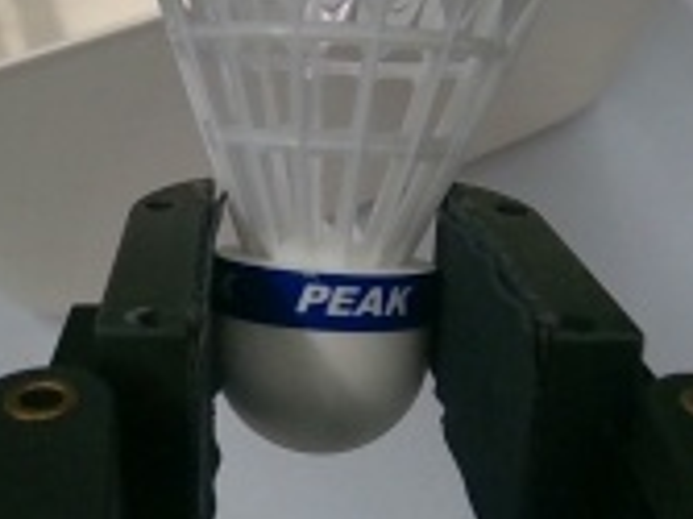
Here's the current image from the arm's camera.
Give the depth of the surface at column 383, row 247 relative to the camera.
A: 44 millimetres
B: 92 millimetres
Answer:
B
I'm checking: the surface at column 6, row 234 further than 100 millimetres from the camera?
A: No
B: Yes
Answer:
B
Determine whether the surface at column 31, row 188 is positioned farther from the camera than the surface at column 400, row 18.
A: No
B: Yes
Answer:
B
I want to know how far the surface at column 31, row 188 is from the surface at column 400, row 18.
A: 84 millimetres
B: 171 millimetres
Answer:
B
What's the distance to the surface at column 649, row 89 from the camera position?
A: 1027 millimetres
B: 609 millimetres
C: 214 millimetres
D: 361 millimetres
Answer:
D
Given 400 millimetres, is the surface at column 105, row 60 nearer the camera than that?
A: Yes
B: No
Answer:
A
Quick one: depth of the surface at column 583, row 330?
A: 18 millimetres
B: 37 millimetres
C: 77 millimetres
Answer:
C
